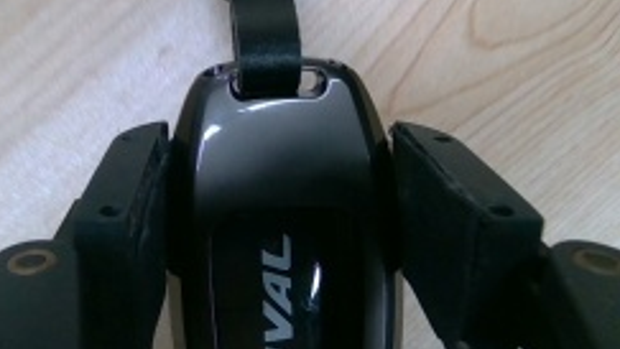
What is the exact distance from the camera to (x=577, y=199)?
148mm

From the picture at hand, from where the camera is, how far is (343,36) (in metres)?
0.139

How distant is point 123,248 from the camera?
7.1 cm

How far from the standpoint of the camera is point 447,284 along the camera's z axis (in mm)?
85

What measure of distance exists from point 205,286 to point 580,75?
0.109 m

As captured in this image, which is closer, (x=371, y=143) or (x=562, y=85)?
(x=371, y=143)

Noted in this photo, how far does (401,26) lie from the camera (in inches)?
5.52

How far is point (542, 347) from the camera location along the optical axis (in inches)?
2.88

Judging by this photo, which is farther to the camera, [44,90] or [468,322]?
[44,90]

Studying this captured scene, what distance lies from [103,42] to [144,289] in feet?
0.253

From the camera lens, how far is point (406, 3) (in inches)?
5.52

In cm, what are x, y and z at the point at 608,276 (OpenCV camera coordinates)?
(3.5, 1.2, 7.2)

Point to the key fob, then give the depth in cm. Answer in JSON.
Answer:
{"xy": [284, 250], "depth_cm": 9.3}

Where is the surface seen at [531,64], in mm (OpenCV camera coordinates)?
(54, -27, 145)

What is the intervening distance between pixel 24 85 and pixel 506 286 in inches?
4.53

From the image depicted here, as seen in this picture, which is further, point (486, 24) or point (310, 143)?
point (486, 24)

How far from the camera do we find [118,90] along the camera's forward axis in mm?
132
